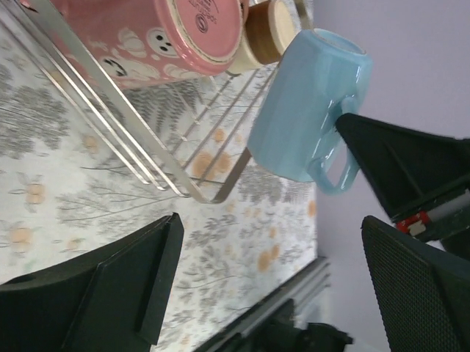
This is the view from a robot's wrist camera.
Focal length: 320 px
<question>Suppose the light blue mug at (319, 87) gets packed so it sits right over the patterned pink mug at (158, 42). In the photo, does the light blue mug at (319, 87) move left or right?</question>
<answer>Left</answer>
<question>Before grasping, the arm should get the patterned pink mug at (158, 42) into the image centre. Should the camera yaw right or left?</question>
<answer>Left</answer>
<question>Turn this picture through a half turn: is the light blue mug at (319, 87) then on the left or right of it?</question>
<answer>Left</answer>
